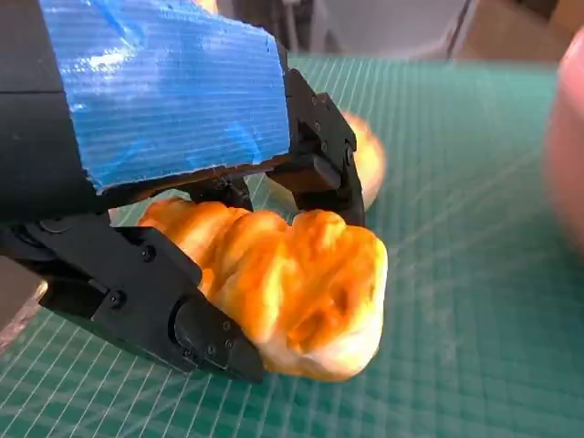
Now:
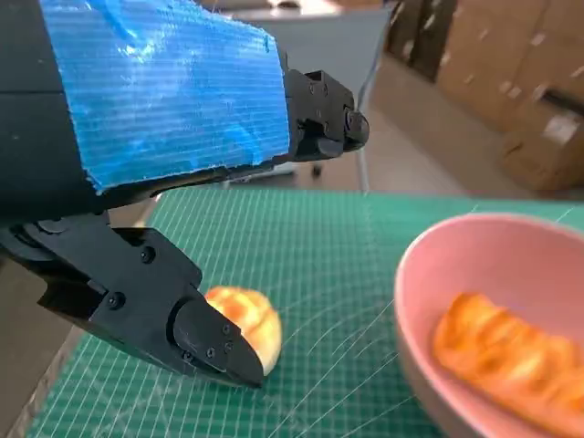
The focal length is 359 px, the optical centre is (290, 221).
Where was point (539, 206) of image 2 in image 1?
out of view
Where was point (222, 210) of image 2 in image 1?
[310, 71]
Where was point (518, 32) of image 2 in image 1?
out of view
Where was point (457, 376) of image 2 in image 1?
out of view
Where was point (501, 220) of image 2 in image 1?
out of view
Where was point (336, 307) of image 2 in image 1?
[448, 159]
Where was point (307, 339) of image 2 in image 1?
[411, 185]
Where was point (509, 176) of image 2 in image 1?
out of view
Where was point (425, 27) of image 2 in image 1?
out of view
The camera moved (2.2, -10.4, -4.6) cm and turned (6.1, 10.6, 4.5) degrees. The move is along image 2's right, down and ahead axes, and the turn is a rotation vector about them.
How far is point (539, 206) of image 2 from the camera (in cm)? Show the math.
Match in image 1: out of view, so can't triangulate
Depth by eye: about 45.6 cm
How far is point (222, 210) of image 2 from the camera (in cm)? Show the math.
Match in image 1: (310, 71)
Lens distortion: small
With the camera's turn undone = (310, 71) rotated by (-6.1, -10.6, -4.5) degrees = (234, 115)
Parallax in y = 115 - 210 = -95 px
Pixels from centre = 115 - 221 = -106 px
Depth = (focal length * move down - pixels from centre * move ahead) / parallax = (359 * (-10.4) - (-106) * (-4.6)) / (-95) = (-3733.6 - 487.6) / (-95) = -4221.2 / (-95) = 44.4 cm
